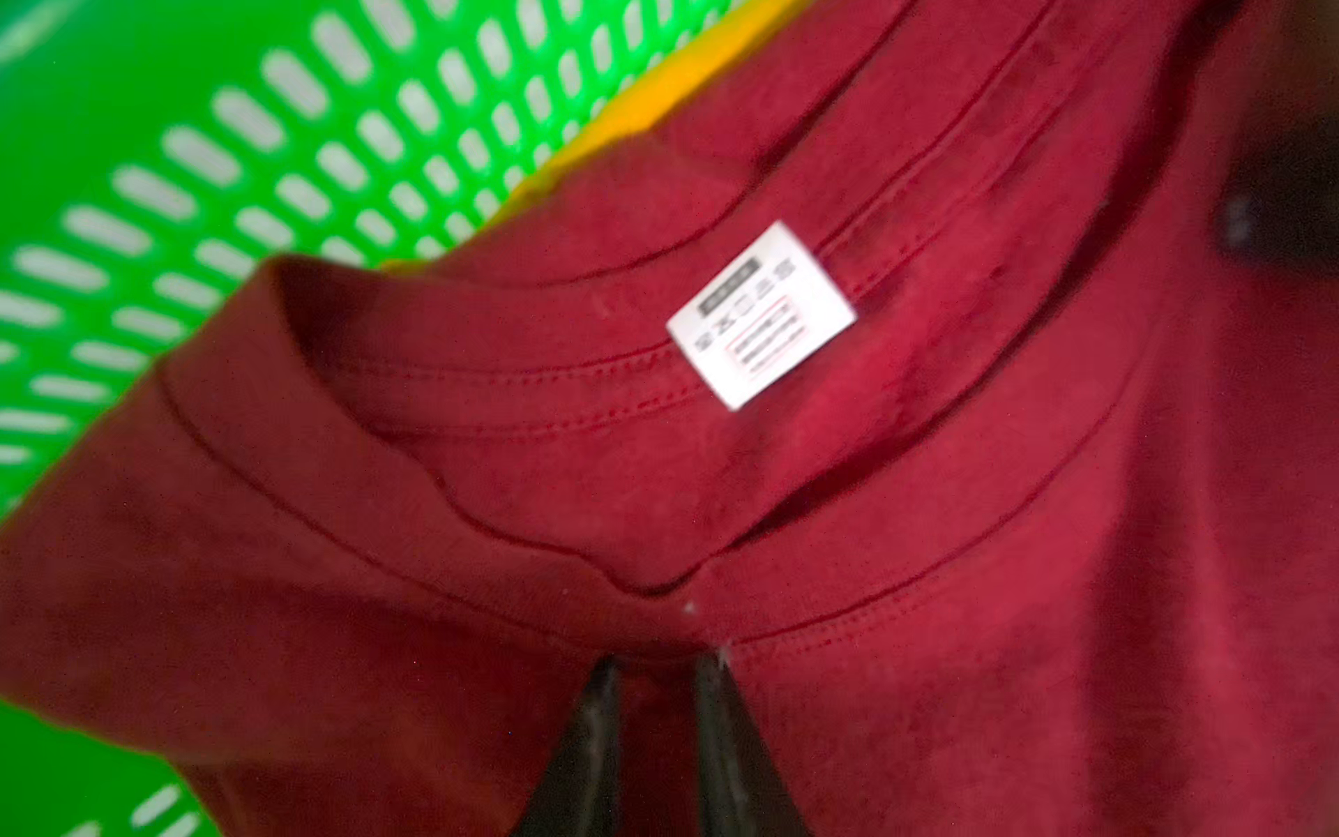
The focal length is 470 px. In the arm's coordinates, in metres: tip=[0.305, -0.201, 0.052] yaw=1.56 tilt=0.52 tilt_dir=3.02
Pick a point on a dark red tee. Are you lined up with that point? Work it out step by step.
Dark red tee: pixel (997, 545)
Where the gripper would land: (661, 674)
Error right in the image: about 0.067 m
Error up in the image: about 0.025 m
Image right, in the arm's axes = (cos(yaw), sin(yaw)) = (cos(1.56), sin(1.56)) = (0.011, 1.000)
Image up, in the arm's axes = (-sin(yaw), cos(yaw)) = (-1.000, 0.011)
Move = error right * image right + error up * image up = 0.067 * (0.011, 1.000) + 0.025 * (-1.000, 0.011) = (-0.024, 0.067) m
New position = tip + move = (0.305, -0.201) + (-0.024, 0.067) = (0.281, -0.134) m
Distance to move = sqrt((-0.024)^2 + 0.067^2) = 0.071 m
Lined up (within 0.02 m)? 0.071 >= 0.02, so no
